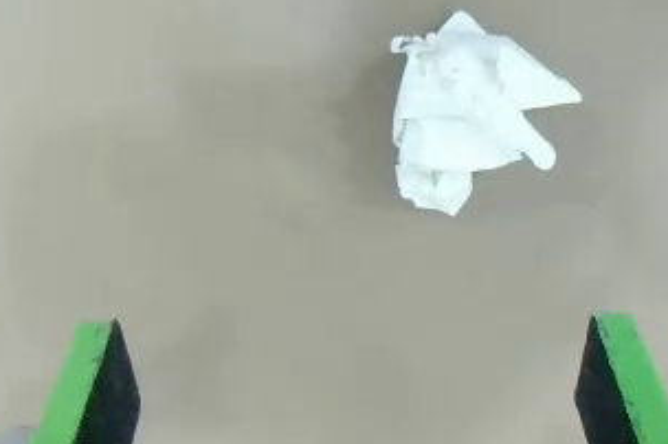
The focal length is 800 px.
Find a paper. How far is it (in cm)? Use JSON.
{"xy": [466, 91], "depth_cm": 24.7}
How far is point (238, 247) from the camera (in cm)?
29.5
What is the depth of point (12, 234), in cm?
29.3
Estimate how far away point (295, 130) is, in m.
0.281
